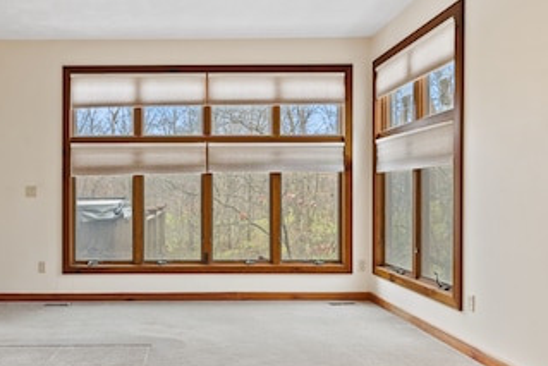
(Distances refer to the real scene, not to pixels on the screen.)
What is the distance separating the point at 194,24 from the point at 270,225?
2.31m

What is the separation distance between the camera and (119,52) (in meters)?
5.55

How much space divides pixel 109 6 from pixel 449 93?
2.97 meters

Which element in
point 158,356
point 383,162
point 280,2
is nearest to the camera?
point 158,356

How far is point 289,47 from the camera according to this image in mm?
5870

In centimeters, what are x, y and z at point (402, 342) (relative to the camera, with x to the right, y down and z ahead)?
(97, 124, 420)

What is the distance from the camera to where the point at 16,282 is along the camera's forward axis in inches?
207

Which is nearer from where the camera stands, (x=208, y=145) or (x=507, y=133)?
(x=507, y=133)

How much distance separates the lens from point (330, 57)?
19.5 ft

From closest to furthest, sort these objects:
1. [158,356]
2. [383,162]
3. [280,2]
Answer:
[158,356], [280,2], [383,162]

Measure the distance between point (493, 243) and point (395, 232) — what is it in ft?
6.10

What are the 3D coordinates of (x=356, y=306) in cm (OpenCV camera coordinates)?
(81, 128, 549)

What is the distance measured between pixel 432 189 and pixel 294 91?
1906mm

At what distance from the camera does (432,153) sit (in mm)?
4547

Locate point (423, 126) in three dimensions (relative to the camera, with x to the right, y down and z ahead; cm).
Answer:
(123, -47, 473)

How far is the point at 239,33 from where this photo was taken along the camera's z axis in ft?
18.2

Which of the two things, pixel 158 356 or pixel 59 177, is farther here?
pixel 59 177

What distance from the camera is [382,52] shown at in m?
5.68

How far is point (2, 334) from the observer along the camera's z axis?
3.92 m

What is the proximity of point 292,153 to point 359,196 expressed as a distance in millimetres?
872

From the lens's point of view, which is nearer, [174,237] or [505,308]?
[505,308]

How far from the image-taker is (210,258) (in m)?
5.73

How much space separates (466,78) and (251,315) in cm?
270
